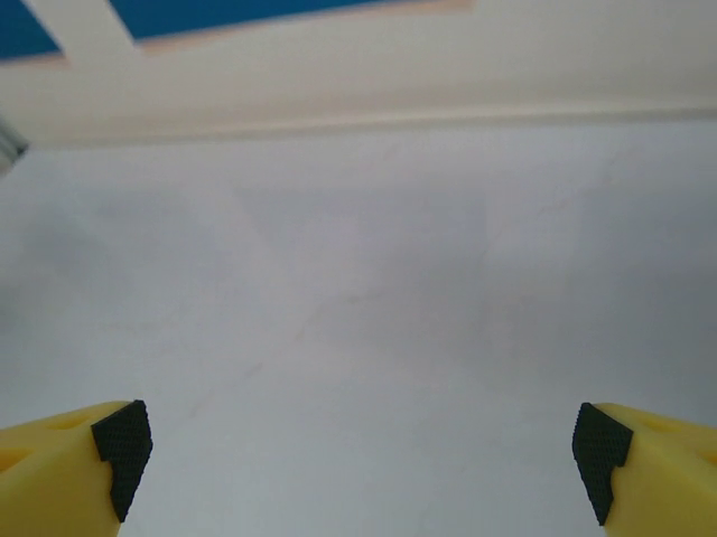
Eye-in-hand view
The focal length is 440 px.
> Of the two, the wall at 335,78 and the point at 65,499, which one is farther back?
the wall at 335,78
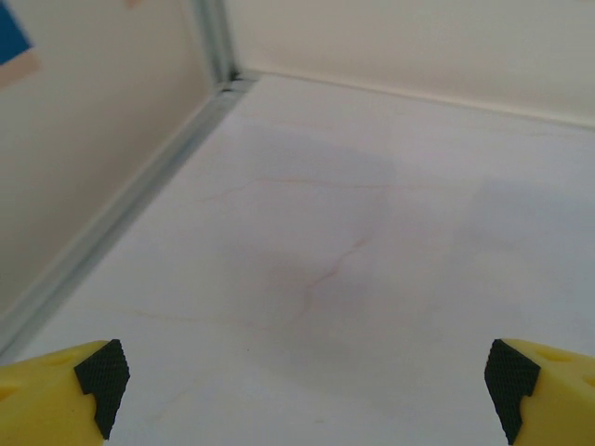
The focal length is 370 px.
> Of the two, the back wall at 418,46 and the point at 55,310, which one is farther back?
the back wall at 418,46
